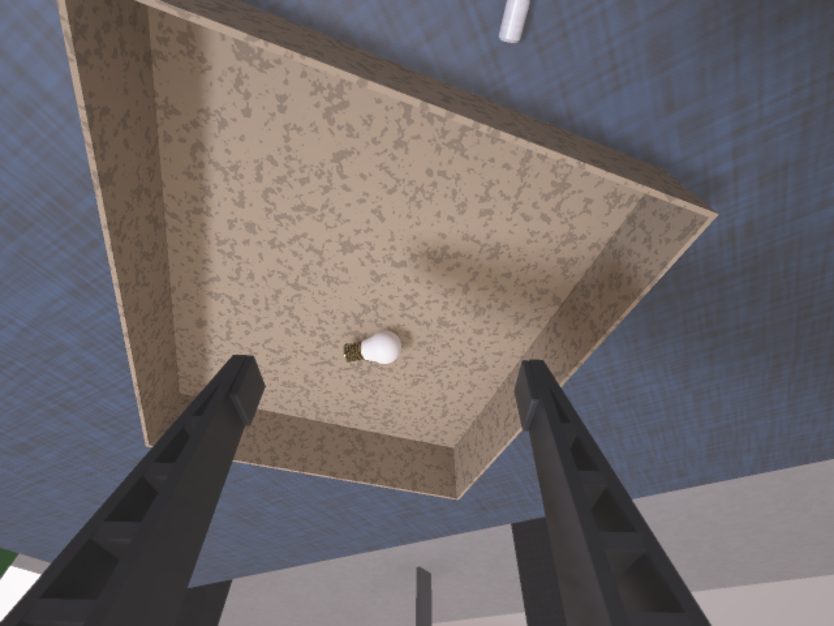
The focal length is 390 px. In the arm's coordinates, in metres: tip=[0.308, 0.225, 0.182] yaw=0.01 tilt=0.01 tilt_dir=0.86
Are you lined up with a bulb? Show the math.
Bulb: at (374, 348)
Spot straight below the gripper: (401, 228)
Error right in the image ≈ -0.017 m
Error up in the image ≈ -0.070 m
Image right, in the arm's axes = (cos(yaw), sin(yaw)) = (cos(0.01), sin(0.01)) = (1.000, 0.010)
Image up, in the arm's axes = (-sin(yaw), cos(yaw)) = (-0.010, 1.000)
Move = error right · image right + error up · image up = -0.017 · (1.000, 0.010) + (-0.070) · (-0.010, 1.000) = (-0.016, -0.070) m
New position = tip + move = (0.308, 0.225) + (-0.016, -0.070) = (0.292, 0.155) m
Length of the move = √((-0.016)² + (-0.070)²) = 0.072 m
Lined up (within 0.02 m)? 0.072 ≥ 0.02, so no
